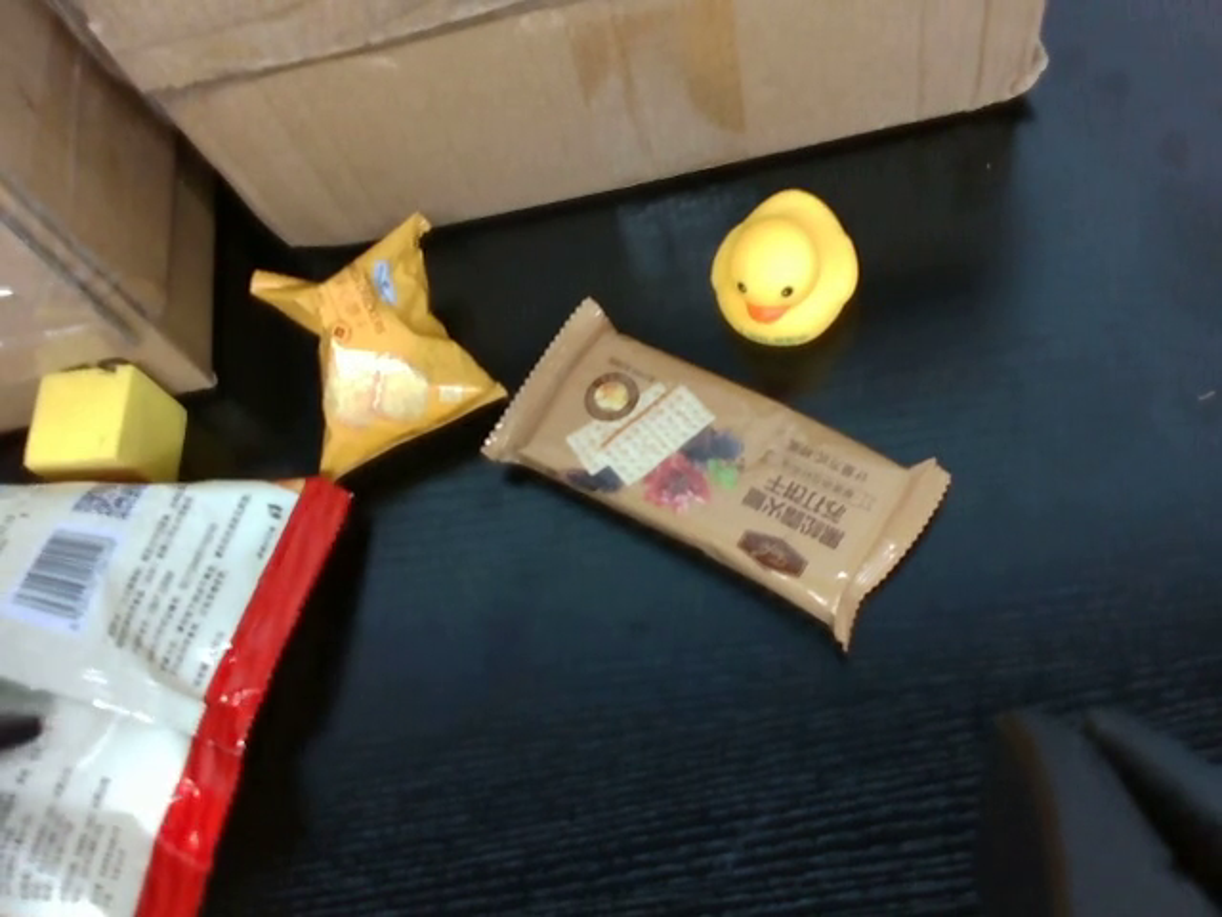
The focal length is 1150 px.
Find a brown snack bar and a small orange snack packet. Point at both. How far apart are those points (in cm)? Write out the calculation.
Brown snack bar: at (722, 469), depth ≈ 35.9 cm
Small orange snack packet: at (401, 381), depth ≈ 38.9 cm
Gap in the image plane ≈ 10.9 cm
Depth gap = 38.9 − 35.9 = 3.0 cm
Distance = √(gap in the image plane² + depth gap²) = √(10.9² + 3.0²) = 11.3 cm
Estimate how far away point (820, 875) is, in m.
0.325
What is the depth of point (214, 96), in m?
0.360
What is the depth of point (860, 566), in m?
0.341
